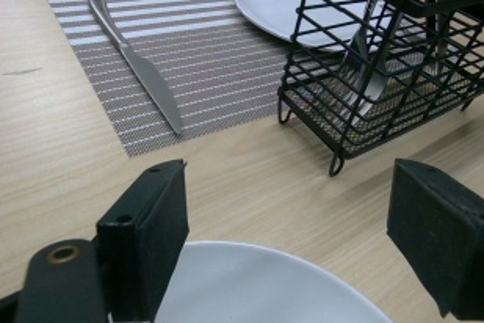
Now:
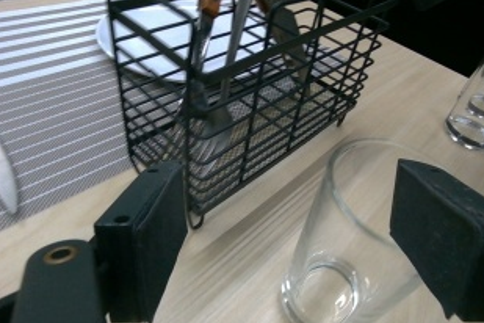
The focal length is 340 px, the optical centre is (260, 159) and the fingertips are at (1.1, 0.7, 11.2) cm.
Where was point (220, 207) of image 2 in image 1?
[357, 159]
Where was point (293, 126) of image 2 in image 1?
[438, 93]
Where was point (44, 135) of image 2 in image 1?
[195, 77]
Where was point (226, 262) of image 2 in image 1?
[362, 209]
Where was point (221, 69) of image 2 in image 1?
[430, 4]
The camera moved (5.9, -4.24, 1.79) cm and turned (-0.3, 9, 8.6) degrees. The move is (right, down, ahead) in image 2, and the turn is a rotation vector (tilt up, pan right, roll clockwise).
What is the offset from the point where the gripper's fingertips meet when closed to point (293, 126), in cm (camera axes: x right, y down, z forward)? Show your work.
Same point in image 1: (438, 93)
Lens distortion: small
With the camera's turn undone = (438, 93) rotated by (0.3, -9, -8.6) degrees = (364, 75)
Disparity in x = 364 - 293 = 71 px
Pixels from centre = 364 - 260 = 104 px
Depth = (focal length × move right - pixels from centre × move ahead) / disparity = (340 × 5.9 - 104 × 1.79) / 71 = (2006 - 186.16) / 71 = 1819.84 / 71 = 25.6 cm
Right of the camera = (x - centre x) × depth / focal length = (293 - 260) × 25.6 / 340 = 2.5 cm
Down from the camera = (y - centre y) × depth / focal length = (126 - 159) × 25.6 / 340 = -2.5 cm
Offset = (right, down, depth) - fingertips = (2.5, -2.5, 25.6) - (1.1, 0.7, 11.2) = (1.4, -3.2, 14.4) cm
Is that point where the fingertips would close? no
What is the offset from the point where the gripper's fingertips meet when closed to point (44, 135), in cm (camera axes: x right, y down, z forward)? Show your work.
Same point in image 1: (195, 77)
Lens distortion: small
With the camera's turn undone = (195, 77) rotated by (0.3, -9, -8.6) degrees = (125, 87)
Disparity in x = 125 - 44 = 81 px
Pixels from centre = 125 - 260 = -135 px
Depth = (focal length × move right - pixels from centre × move ahead) / disparity = (340 × 5.9 - (-135) × 1.79) / 81 = (2006 - (-241.65)) / 81 = 2247.65 / 81 = 27.7 cm
Right of the camera ≈ -17.8 cm
Down from the camera ≈ -2.0 cm
Offset = (right, down, depth) - fingertips = (-17.8, -2.0, 27.7) - (1.1, 0.7, 11.2) = (-18.9, -2.7, 16.5) cm
Is that point where the fingertips would close? no
